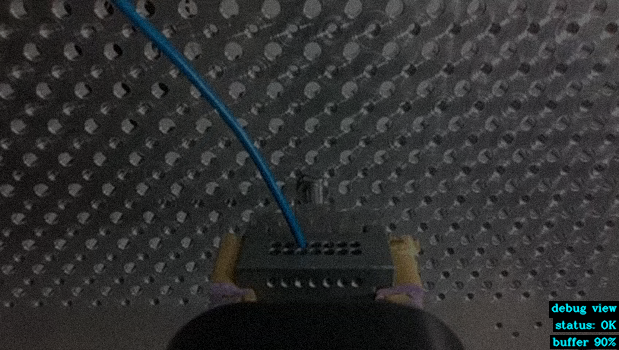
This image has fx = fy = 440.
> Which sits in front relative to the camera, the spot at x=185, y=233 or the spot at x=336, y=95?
spot at x=336, y=95
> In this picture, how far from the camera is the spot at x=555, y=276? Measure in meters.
0.303
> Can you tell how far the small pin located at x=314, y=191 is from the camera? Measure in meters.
0.255
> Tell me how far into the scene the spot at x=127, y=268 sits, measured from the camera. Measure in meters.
0.293
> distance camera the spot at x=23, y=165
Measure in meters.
0.252
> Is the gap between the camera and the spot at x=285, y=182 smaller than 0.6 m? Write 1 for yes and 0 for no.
1
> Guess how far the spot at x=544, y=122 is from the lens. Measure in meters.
0.246
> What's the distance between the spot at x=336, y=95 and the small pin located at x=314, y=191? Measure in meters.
0.057
